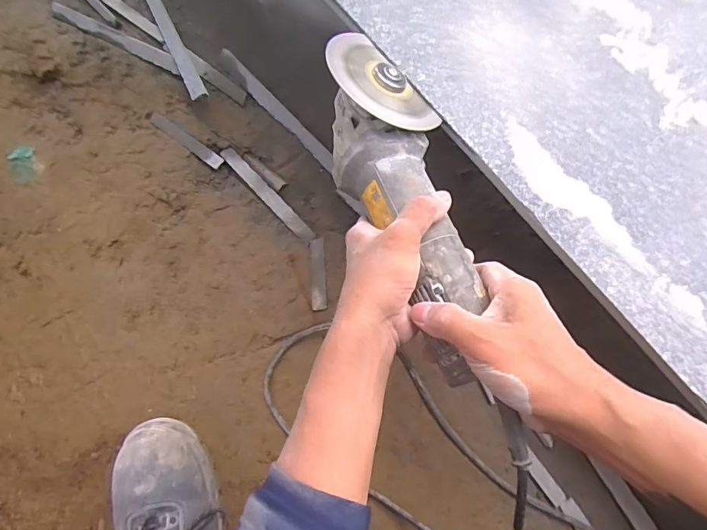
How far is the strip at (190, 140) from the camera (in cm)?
60.7
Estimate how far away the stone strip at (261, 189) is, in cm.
58.5
